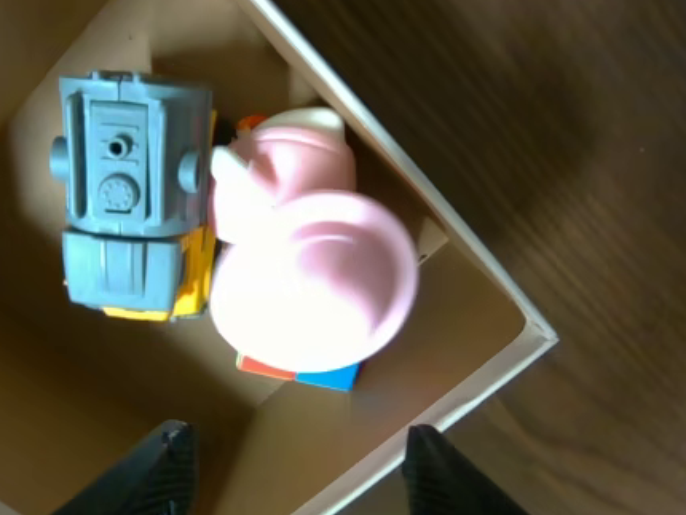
Q: Suppose a haze effect is added that grows stronger toward the bottom of the picture; which of the grey-and-yellow toy truck or the pink toy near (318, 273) looks hazier?
A: the pink toy
Q: Would the grey-and-yellow toy truck be left of centre in a horizontally flipped copy of this image?
A: no
Q: Seen from the camera, in which direction would pushing the grey-and-yellow toy truck sideways never bring it nearer to the pink toy: left or right?
A: left
